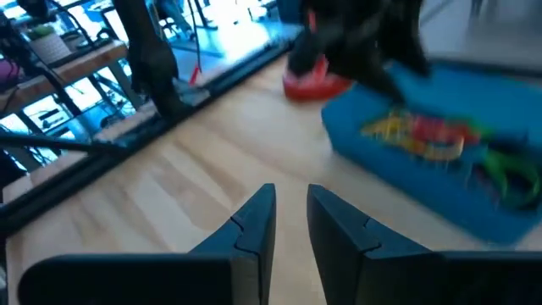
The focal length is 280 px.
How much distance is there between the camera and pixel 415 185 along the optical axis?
30.0cm

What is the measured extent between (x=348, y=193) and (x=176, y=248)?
230 millimetres

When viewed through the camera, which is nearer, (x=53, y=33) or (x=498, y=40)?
(x=498, y=40)

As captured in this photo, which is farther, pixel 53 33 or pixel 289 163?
pixel 53 33

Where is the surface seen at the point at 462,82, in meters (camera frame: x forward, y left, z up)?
(0.376, -0.265, 0.094)

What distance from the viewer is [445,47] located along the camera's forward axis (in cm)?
57.3

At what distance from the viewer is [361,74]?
0.255 meters

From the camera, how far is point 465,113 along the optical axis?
39.0cm

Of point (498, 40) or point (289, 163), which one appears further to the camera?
point (498, 40)

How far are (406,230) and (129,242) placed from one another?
354mm

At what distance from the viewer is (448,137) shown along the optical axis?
340 millimetres

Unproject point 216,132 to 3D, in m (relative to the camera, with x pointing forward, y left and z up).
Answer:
(0.533, 0.102, 0.036)

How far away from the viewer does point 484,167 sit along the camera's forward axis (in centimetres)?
30.7

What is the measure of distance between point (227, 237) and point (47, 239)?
511mm

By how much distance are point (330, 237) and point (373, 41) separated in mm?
214

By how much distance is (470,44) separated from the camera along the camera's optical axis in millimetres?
566

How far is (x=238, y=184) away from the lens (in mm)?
412
